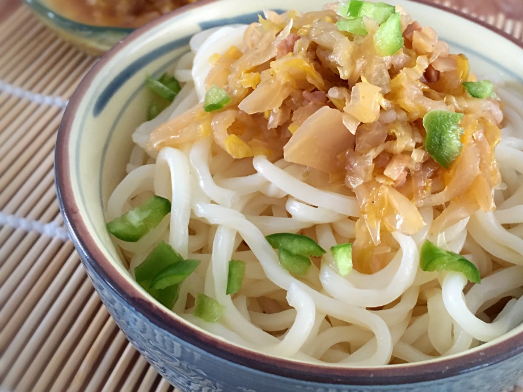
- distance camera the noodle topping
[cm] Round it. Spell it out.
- Twenty-eight centimetres
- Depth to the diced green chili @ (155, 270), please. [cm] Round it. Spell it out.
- Twenty-eight centimetres
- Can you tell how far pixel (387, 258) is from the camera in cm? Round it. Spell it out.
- Twenty-eight centimetres
